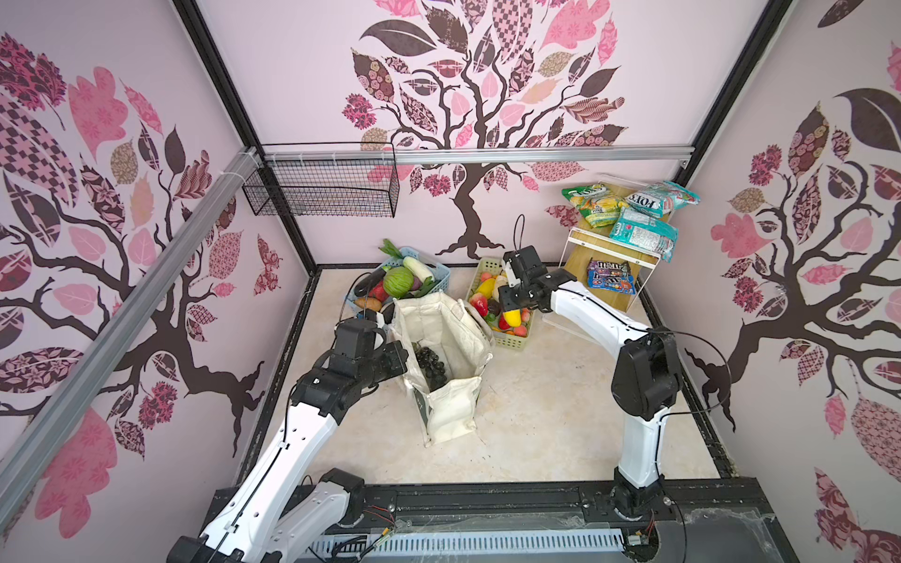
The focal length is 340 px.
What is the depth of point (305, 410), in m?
0.485
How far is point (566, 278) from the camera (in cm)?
67.5
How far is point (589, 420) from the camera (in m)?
0.891
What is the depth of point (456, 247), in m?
1.230
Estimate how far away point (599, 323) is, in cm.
57.7
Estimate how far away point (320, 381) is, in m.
0.514
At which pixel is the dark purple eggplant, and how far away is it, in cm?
(362, 289), 104.6 cm
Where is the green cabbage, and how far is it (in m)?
(398, 280), 1.037 m
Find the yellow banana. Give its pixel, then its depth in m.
(485, 288), 1.103 m
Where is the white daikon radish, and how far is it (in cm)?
(422, 271), 114.4 cm
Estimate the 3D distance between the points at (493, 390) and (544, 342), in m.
0.211
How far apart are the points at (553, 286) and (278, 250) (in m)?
0.838
